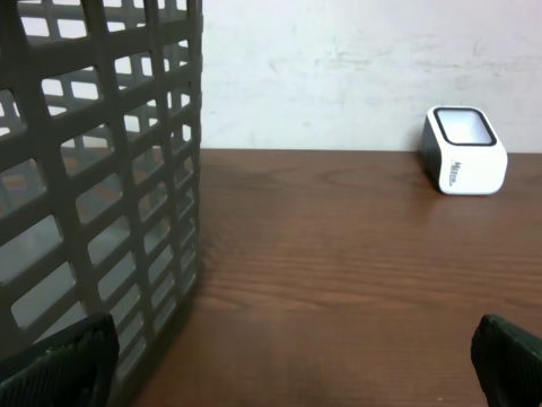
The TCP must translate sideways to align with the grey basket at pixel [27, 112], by 8 cm to the left.
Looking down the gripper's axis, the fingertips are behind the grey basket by 4 cm.
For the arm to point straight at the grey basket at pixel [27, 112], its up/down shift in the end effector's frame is 5 cm up.
